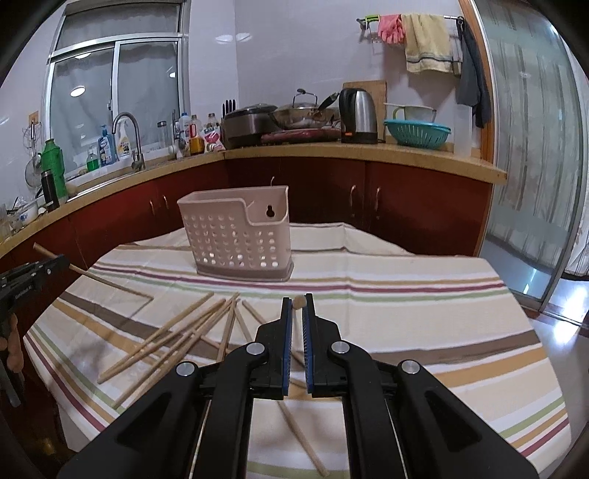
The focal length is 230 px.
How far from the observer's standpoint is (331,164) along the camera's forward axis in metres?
0.681

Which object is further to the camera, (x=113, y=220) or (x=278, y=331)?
(x=113, y=220)

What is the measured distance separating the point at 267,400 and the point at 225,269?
0.798ft

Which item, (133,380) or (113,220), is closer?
(133,380)

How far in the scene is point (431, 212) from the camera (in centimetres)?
54.5

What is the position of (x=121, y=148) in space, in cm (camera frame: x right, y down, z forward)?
(-110.0, -62.9, 100.2)

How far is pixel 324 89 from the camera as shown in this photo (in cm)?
109.1

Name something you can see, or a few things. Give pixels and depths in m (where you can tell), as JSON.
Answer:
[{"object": "teal colander", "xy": [418, 134], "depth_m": 0.694}, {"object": "glass door", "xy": [533, 184]}]

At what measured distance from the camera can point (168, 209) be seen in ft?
2.815

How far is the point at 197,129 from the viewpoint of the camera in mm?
1183

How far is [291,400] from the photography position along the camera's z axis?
19.3 cm

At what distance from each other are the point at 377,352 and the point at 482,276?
0.291 metres

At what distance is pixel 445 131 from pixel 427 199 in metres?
0.389

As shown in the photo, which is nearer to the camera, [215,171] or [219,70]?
[215,171]

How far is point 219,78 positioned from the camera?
132.0cm

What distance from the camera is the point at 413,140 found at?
73.5cm

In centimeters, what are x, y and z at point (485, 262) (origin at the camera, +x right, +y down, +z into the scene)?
(41.2, 3.0, 36.3)

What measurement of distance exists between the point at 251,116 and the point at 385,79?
73.2 cm
